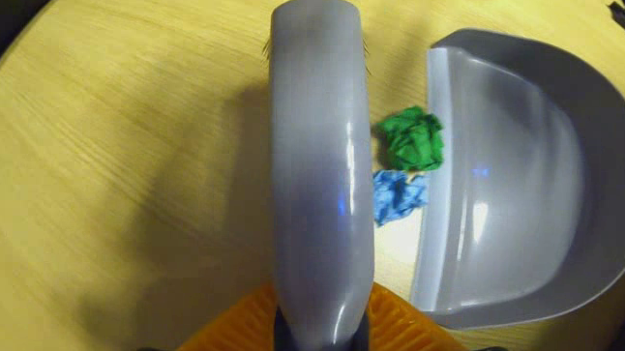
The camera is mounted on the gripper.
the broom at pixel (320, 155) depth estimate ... 103 millimeters
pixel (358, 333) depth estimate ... 95 millimeters
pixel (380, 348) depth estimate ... 87 millimeters
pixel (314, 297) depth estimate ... 93 millimeters
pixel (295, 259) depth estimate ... 99 millimeters
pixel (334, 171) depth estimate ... 103 millimeters
